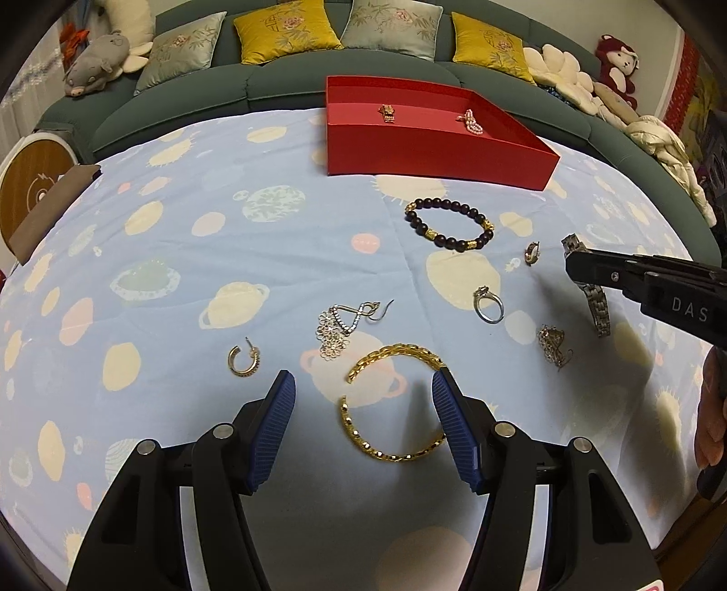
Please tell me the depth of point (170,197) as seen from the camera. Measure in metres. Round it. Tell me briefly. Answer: The camera is separated from point (170,197) by 0.21m.
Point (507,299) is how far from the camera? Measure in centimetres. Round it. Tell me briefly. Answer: Point (507,299) lies at roughly 17cm from the camera.
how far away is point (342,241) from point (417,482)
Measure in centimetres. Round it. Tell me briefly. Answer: The direct distance between point (417,482) and point (342,241) works out to 15cm.
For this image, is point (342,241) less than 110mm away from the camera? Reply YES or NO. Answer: NO.
